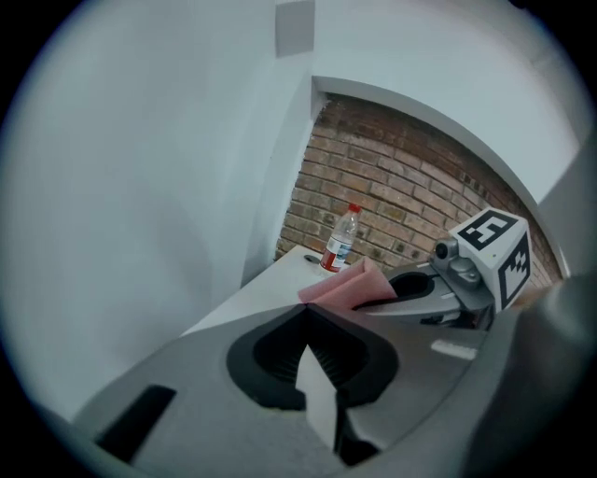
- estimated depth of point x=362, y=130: 48 cm.
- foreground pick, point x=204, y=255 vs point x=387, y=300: Point x=387, y=300.
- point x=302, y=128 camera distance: 48 cm.
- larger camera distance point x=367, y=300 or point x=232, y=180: Point x=232, y=180.
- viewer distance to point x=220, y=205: 38 cm.
